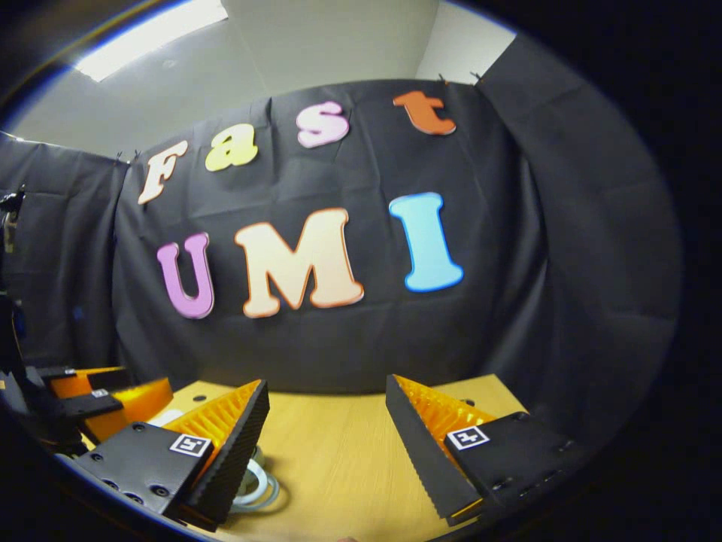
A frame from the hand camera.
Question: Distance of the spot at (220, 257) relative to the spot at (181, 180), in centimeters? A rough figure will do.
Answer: 48 cm

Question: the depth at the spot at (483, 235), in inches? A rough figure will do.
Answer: 28 in

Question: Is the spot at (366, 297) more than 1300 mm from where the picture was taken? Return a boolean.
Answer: False

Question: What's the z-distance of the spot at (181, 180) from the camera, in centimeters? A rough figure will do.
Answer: 75 cm

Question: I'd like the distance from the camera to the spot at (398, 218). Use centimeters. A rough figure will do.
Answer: 74 cm

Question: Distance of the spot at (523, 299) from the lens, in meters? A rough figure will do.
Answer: 0.73 m

